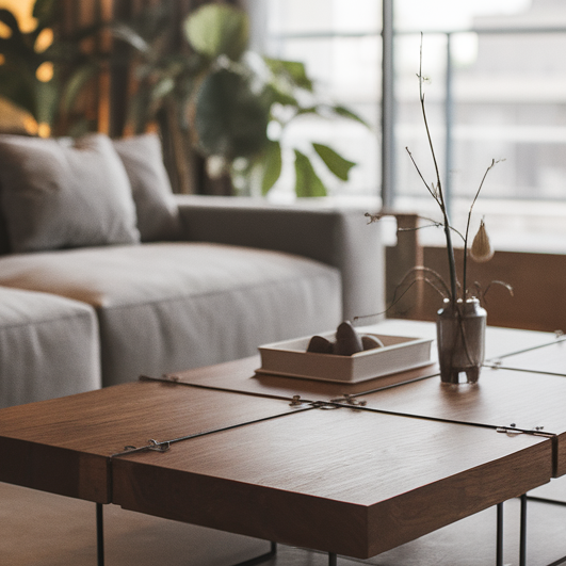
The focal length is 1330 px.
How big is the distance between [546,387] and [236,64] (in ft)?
10.6

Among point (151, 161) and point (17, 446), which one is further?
point (151, 161)

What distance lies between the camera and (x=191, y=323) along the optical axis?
3391 millimetres

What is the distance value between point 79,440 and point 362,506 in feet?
1.66

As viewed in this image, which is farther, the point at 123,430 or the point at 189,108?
the point at 189,108

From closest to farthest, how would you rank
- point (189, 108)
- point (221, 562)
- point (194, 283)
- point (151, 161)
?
point (221, 562)
point (194, 283)
point (151, 161)
point (189, 108)

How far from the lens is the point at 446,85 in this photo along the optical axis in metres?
5.77

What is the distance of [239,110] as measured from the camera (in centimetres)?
520

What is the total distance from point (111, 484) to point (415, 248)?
2435 millimetres

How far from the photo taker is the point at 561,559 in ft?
7.50

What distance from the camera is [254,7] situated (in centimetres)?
561

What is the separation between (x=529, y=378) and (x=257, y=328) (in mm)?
1301

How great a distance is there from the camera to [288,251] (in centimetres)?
399

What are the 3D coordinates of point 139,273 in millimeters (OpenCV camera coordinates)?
(-370, -25, 3431)

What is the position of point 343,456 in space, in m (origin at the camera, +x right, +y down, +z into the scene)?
(0.08, 0.24, 1.85)

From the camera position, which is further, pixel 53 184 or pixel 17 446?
pixel 53 184

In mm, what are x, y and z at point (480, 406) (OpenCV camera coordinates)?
(320, 200, 2164)

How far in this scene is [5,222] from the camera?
3834 mm

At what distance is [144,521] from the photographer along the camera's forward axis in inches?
99.9

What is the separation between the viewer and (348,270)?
3.98 meters

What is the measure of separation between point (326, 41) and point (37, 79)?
4.18 feet

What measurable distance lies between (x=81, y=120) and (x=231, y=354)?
257 centimetres

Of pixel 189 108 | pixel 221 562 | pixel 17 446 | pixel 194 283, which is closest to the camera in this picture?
pixel 17 446
